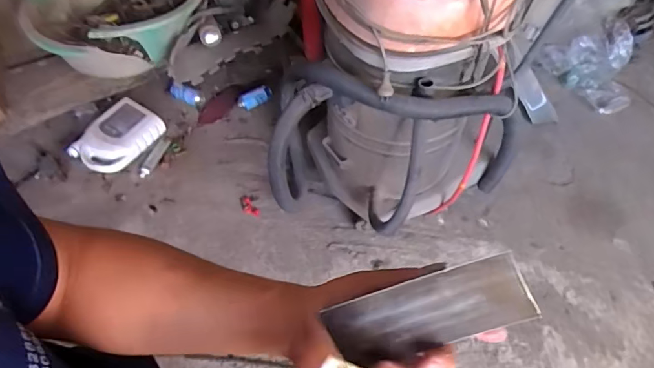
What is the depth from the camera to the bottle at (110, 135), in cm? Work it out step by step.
Edges: (85, 165), (149, 109)
Actual span parallel to the image plane ≈ 30.5 cm
Span in the image = √((149 - 85)² + (165 - 109)²) = 85 px
Focal length ≈ 460 px
Distance = focal length × actual span / span in the image = 460 × 30.5 / 85 = 165.1 cm
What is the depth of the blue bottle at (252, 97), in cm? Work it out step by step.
Edges: (237, 106), (271, 90)
Actual span parallel to the image plane ≈ 14.7 cm
Span in the image = √((271 - 237)² + (106 - 90)²) = 38 px
Distance = focal length × actual span / span in the image = 460 × 14.7 / 38 = 177.9 cm
